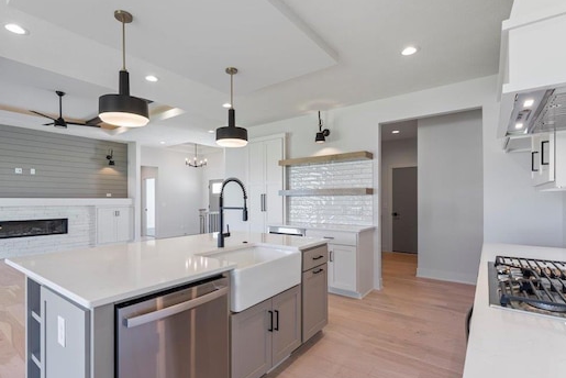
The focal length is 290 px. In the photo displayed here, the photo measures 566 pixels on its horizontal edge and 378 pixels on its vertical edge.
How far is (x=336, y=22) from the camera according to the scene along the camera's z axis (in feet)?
8.38

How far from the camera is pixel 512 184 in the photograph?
3.54 meters

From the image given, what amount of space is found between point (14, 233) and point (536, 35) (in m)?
8.68

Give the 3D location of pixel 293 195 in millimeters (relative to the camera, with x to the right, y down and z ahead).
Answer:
(180, 116, 5074)

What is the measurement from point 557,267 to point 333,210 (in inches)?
126

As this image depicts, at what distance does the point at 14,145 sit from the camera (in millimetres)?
6365

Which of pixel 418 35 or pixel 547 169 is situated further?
pixel 418 35

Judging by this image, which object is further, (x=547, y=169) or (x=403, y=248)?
(x=403, y=248)

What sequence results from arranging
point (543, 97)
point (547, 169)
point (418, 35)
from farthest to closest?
point (418, 35)
point (547, 169)
point (543, 97)

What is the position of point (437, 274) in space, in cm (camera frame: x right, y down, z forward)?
(247, 137, 474)

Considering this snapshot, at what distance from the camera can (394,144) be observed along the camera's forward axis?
24.5 ft

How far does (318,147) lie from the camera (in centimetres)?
509

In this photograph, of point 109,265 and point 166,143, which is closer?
point 109,265

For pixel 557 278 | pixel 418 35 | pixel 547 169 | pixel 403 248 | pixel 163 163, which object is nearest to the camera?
pixel 557 278

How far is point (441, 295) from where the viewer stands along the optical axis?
395 centimetres

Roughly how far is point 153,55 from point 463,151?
14.9ft

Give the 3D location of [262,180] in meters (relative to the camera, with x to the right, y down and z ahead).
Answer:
(-0.41, -0.14, 5.57)

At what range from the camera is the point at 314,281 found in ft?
8.60

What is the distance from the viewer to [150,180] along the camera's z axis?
30.8 feet

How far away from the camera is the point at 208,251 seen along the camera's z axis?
7.19 ft

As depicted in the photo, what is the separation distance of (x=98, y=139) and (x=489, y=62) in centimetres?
828

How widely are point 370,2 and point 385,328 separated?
9.57ft

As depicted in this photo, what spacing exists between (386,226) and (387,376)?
5.68 meters
